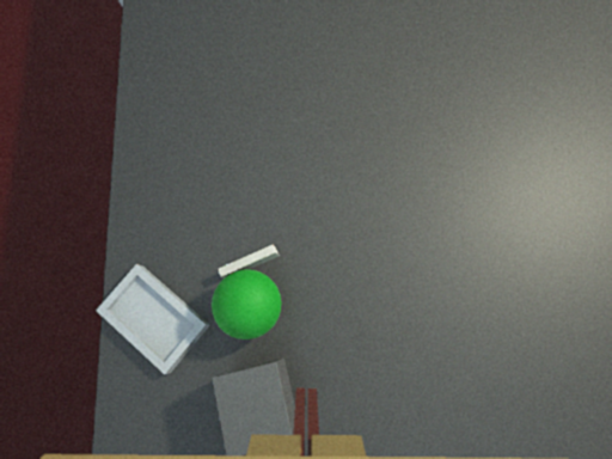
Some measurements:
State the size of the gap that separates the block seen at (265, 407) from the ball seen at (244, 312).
0.025 metres
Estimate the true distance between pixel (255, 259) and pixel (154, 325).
0.125 metres
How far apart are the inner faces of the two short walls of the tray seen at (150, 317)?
0.084 metres
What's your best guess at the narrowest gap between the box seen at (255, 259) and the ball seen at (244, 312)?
0.006 metres
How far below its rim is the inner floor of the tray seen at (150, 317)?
0.008 metres
